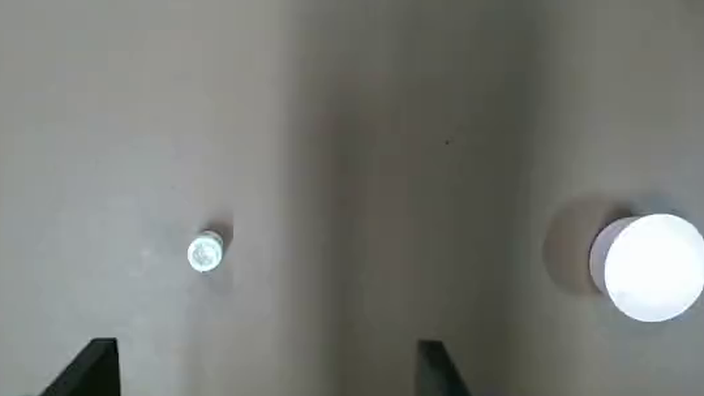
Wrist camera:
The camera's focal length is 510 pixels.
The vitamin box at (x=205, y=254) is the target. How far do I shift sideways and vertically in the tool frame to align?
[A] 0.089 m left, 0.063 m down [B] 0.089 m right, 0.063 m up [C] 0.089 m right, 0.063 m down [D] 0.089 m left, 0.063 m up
A
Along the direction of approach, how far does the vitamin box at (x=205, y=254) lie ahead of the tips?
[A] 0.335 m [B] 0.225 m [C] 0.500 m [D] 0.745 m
A
